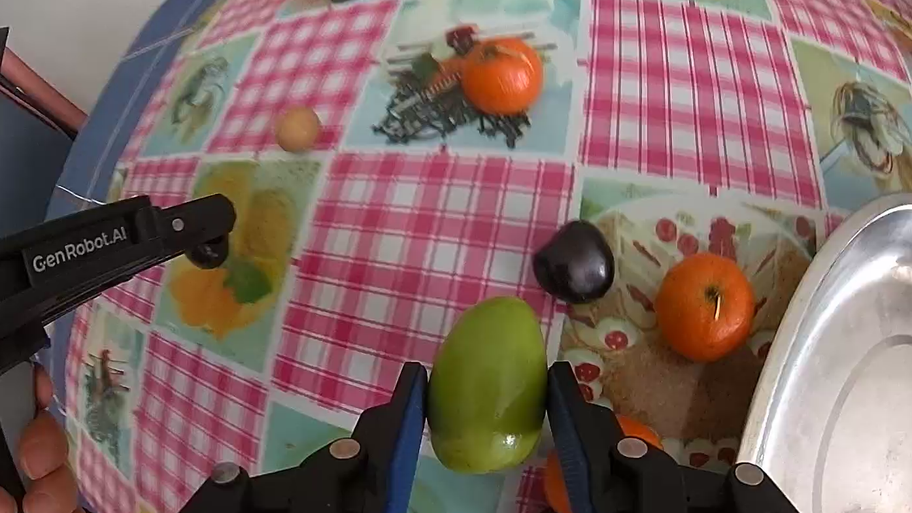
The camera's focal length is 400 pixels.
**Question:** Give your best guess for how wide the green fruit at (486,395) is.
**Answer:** I'd estimate 3.3 cm.

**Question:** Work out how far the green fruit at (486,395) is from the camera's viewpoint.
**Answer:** I'd say 10.3 cm.

